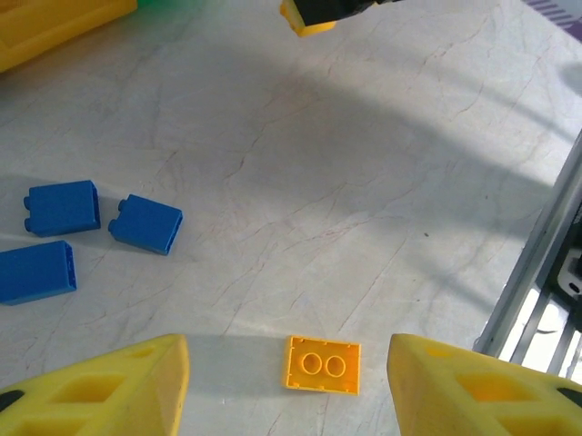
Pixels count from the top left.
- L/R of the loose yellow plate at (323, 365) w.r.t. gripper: right
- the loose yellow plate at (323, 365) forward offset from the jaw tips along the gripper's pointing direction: 0.097 metres
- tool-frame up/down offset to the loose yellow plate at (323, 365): down 0.114 metres
